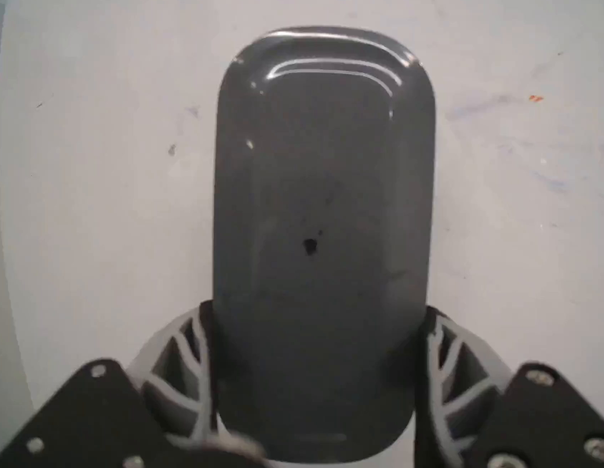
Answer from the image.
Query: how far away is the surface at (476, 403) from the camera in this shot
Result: About 7.3 cm.
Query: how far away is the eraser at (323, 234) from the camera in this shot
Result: About 9.3 cm.
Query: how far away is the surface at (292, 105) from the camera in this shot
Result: About 8.7 cm.
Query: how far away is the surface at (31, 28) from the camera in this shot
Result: About 13.7 cm.
